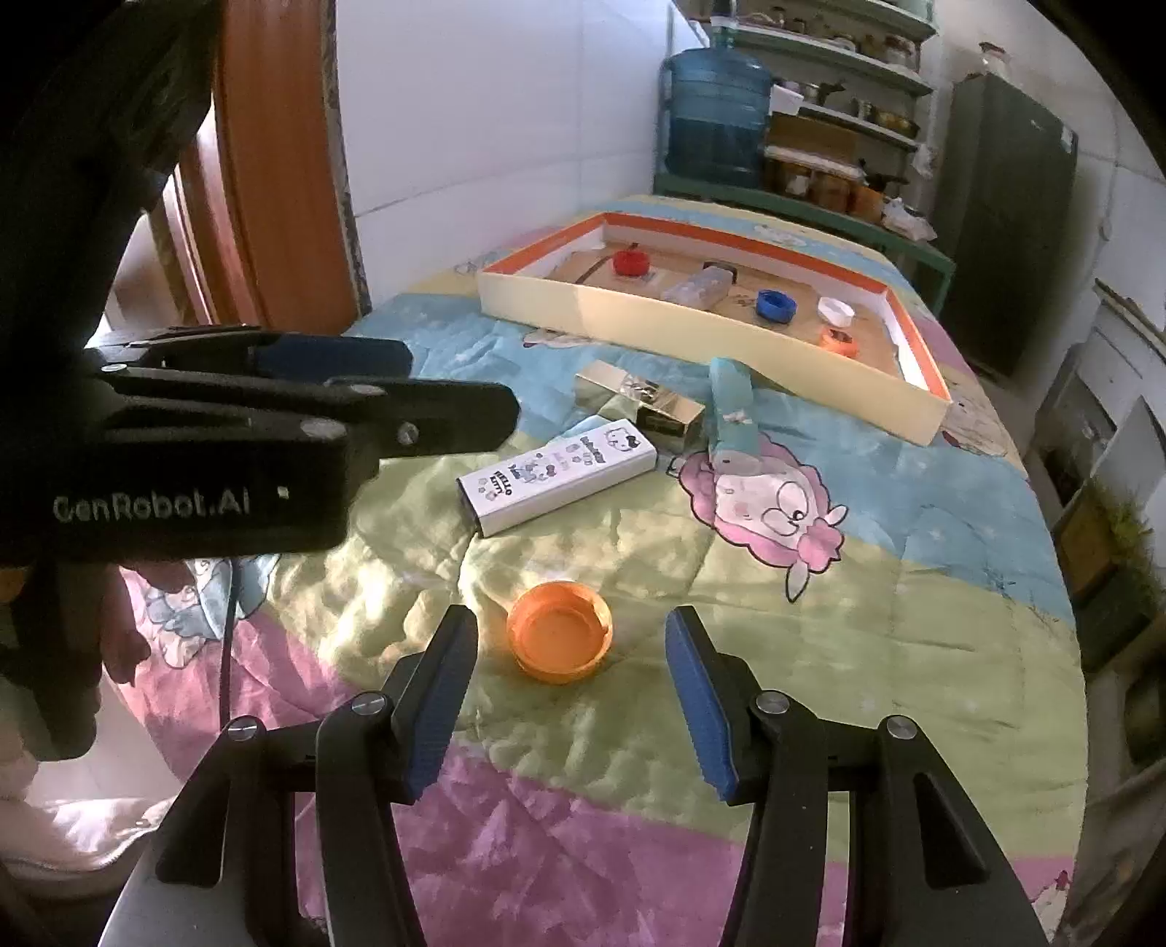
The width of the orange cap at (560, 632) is 0.031 m.
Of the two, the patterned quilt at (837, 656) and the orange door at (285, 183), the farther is the orange door.
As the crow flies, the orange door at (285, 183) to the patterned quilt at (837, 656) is 0.378 m.
